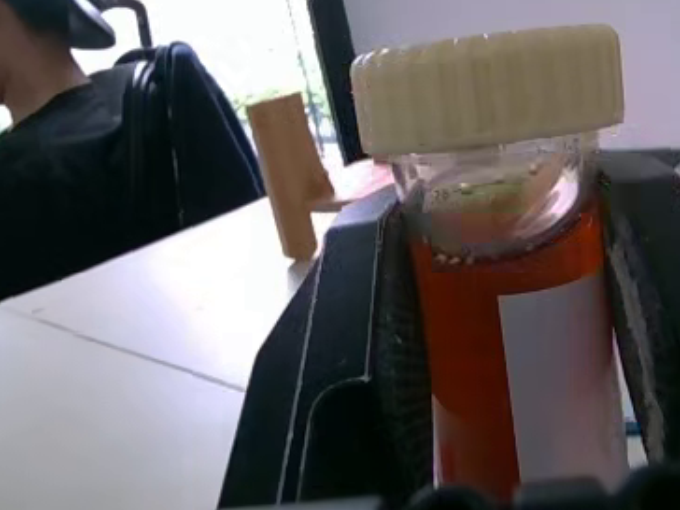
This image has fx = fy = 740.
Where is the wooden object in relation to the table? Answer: The wooden object is standing on the white table.
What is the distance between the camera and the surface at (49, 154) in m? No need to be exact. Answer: About 1.03 meters
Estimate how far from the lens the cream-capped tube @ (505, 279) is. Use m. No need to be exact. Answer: About 0.09 meters
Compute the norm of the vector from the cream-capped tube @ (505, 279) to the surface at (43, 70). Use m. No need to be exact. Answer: About 1.16 meters
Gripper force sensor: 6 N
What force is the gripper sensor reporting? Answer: The gripper force sensor is reporting 6 N.
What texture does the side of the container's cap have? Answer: Vertical ridges
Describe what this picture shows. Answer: A black gripper holds a clear container of reddish-orange liquid with a cream cap, near a white table with a wooden object on it and a person in dark clothing in the background.
